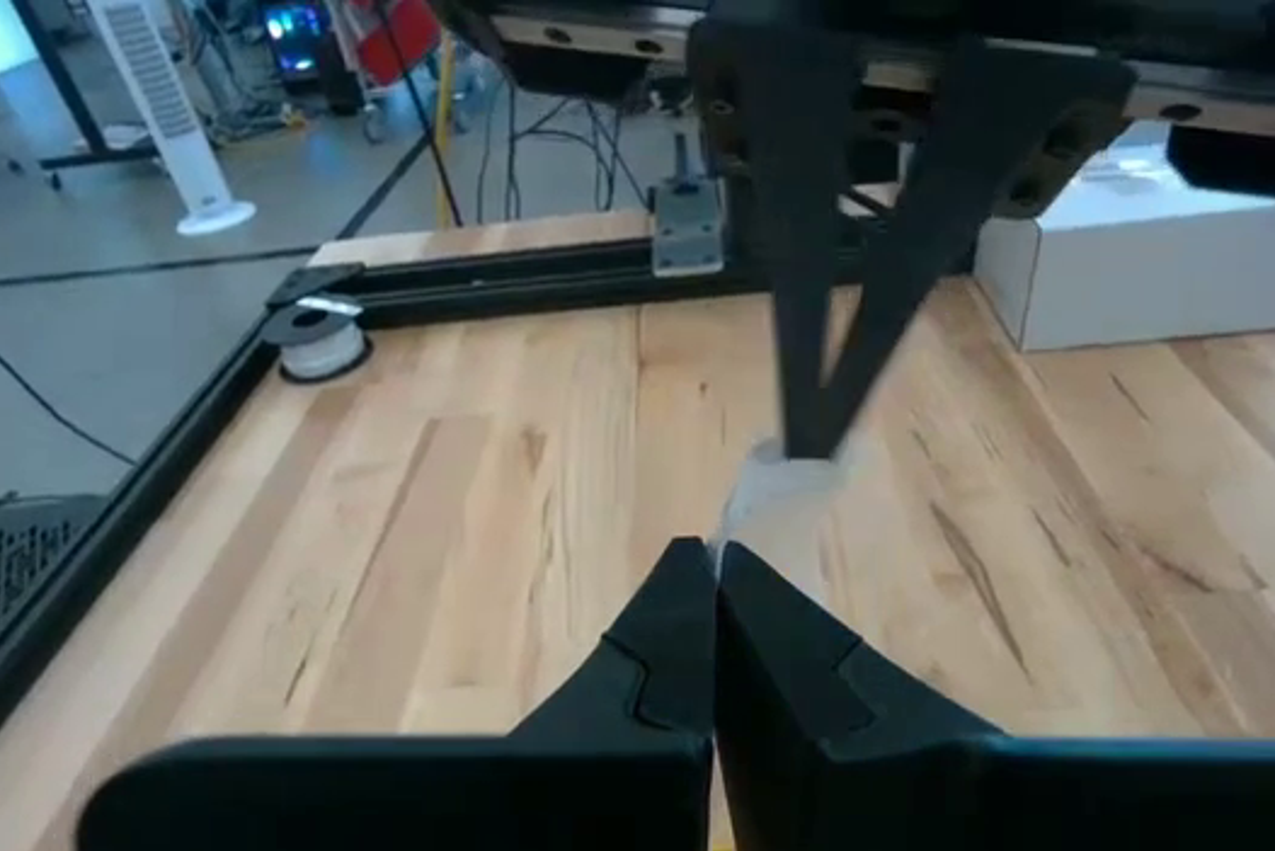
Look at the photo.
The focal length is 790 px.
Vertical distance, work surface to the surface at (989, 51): 23.7 cm.
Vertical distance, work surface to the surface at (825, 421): 18.2 cm.
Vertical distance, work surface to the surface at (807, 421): 18.2 cm.
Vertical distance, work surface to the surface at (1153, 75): 22.6 cm.
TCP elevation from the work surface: 18.7 cm.
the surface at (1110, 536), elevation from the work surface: 0.0 cm.
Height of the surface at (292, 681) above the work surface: 0.0 cm.
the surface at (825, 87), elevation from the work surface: 23.3 cm.
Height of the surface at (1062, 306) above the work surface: 2.9 cm.
